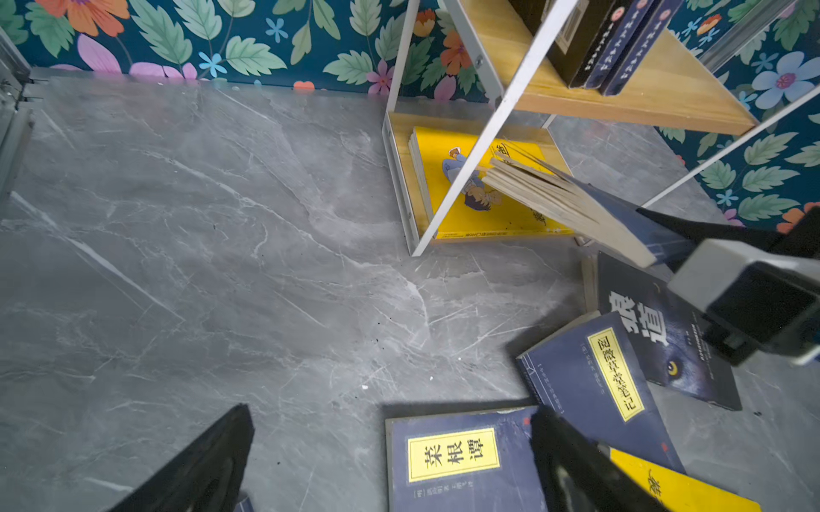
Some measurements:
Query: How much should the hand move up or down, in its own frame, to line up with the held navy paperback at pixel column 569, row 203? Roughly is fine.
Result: The gripper should go 0.03 metres up.
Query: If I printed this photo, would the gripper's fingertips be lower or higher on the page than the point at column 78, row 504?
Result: The gripper's fingertips are higher in the photo.
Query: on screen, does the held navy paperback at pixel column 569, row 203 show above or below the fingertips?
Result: The held navy paperback at pixel column 569, row 203 appears above the fingertips in the photo.
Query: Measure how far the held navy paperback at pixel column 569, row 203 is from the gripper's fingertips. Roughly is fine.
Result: Around 0.18 metres, I'd say.
